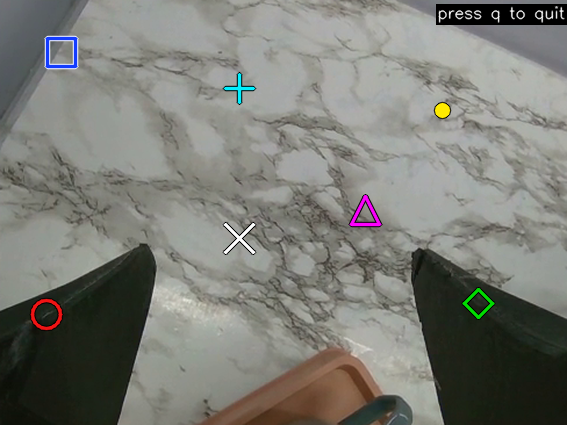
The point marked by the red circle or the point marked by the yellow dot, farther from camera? Of the point marked by the red circle and the point marked by the yellow dot, the one with the larger depth is the point marked by the yellow dot.
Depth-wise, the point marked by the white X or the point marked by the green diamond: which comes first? Between the point marked by the white X and the point marked by the green diamond, the lens is nearest to the point marked by the green diamond.
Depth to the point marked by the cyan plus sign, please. The distance from the camera to the point marked by the cyan plus sign is 47.2 centimetres.
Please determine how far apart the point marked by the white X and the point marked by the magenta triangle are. A straight line from the point marked by the white X to the point marked by the magenta triangle would be 13.1 centimetres long.
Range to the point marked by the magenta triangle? The point marked by the magenta triangle has a depth from the camera of 46.2 centimetres.
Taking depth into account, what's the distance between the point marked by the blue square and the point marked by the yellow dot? The 3D distance between the point marked by the blue square and the point marked by the yellow dot comes to 40.8 centimetres.
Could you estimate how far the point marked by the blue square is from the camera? The distance between the lens and the point marked by the blue square is 44.7 centimetres.
